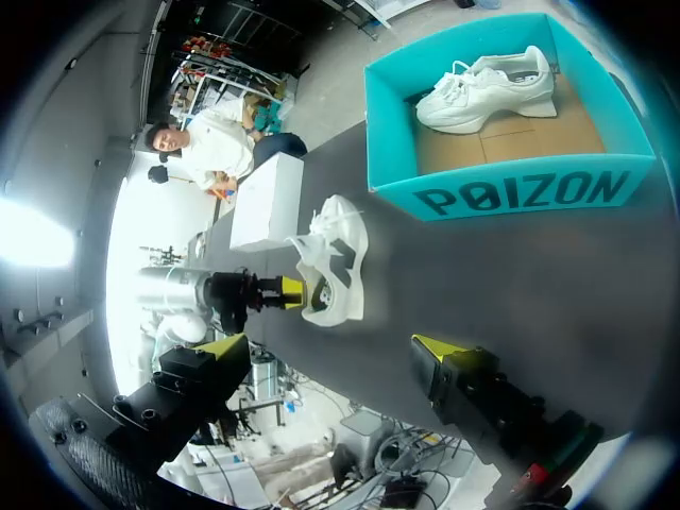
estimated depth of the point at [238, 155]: 135.3 centimeters.
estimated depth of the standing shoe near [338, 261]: 44.6 centimeters.
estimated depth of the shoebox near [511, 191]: 19.8 centimeters.
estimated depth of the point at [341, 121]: 179.7 centimeters.
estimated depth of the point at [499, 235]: 27.5 centimeters.
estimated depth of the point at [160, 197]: 343.5 centimeters.
